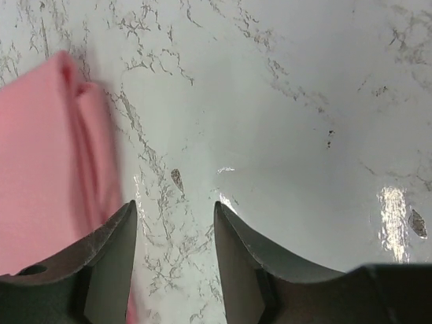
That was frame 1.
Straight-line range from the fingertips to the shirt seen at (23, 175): 17.2 cm.
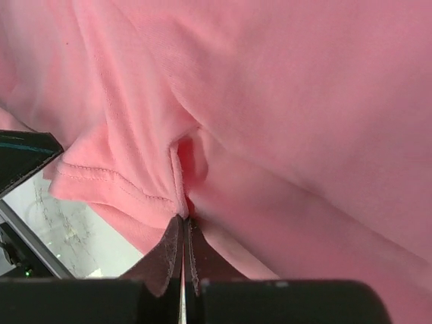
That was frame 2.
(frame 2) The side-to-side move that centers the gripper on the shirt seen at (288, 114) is 3.5 cm right.
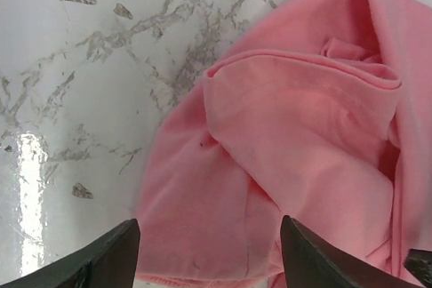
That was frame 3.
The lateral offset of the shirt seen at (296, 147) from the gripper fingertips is 4.3 cm right.
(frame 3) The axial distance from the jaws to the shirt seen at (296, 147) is 4.1 cm.
